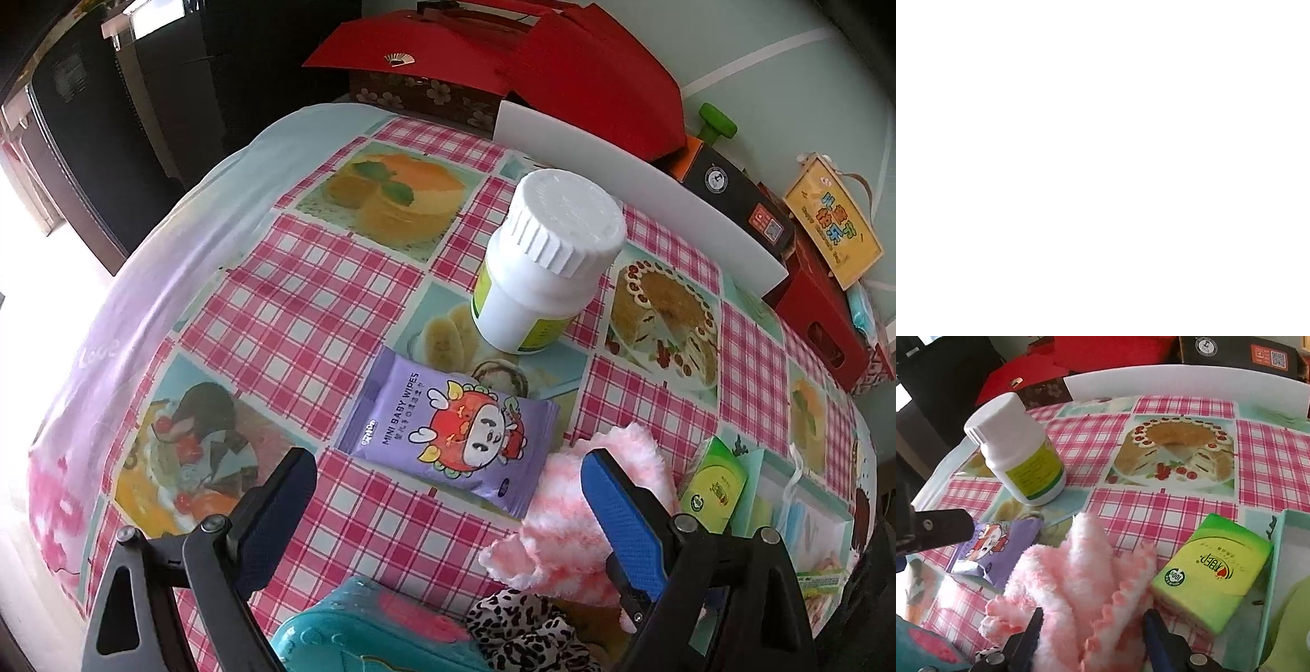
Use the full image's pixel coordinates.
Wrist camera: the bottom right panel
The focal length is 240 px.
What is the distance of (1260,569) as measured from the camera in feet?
0.338

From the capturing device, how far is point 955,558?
208 millimetres

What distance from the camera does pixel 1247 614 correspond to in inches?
4.25

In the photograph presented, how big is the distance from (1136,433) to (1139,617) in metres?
0.195

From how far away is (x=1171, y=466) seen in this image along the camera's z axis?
20.4cm

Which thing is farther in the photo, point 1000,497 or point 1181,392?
point 1181,392

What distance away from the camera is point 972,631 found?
15.0cm

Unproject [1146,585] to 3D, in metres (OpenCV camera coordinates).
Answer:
(0.024, 0.043, 0.120)

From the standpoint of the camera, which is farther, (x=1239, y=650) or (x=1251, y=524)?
(x=1251, y=524)

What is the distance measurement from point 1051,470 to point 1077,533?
3.57 inches

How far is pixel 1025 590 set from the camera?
120 mm

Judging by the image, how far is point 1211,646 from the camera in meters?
0.104

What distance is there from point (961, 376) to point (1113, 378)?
0.458 m

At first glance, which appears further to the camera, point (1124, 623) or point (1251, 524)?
point (1251, 524)

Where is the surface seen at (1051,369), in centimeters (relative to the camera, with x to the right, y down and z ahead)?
(-9.9, -28.0, 42.3)

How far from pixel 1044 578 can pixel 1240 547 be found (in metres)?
0.108

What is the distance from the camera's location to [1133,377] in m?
0.338
